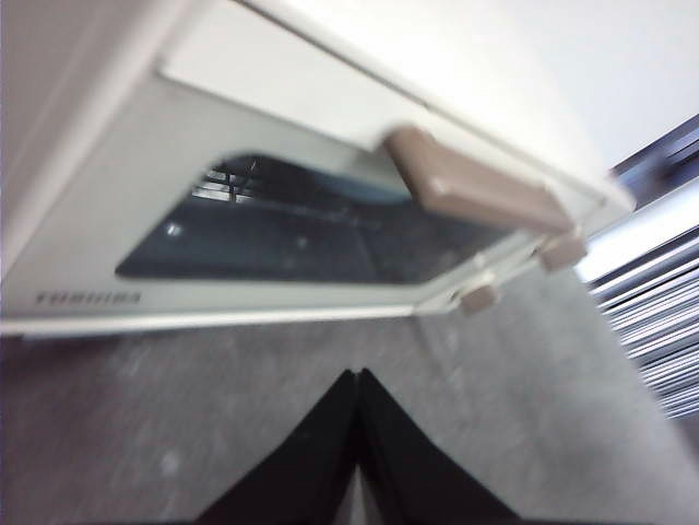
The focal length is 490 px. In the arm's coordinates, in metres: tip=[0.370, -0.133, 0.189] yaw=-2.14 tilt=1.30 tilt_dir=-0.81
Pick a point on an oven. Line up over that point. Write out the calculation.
Oven: pixel (272, 108)
Spot straight below the gripper: below the picture
Error right in the picture ≈ -0.048 m
Error up in the picture ≈ 0.053 m
Picture right, in the arm's axes = (cos(yaw), sin(yaw)) = (cos(-2.14), sin(-2.14)) = (-0.539, -0.842)
Picture up, in the arm's axes = (-sin(yaw), cos(yaw)) = (0.842, -0.539)
Move = error right × picture right + error up × picture up = -0.048 × (-0.539, -0.842) + 0.053 × (0.842, -0.539) = (0.070, 0.012) m
New position = tip + move = (0.370, -0.133) + (0.070, 0.012) = (0.440, -0.121) m
Distance to move = √(0.070² + 0.012²) = 0.071 m
Lined up before moving (within 0.02 m)? 0.071 ≥ 0.02, so no
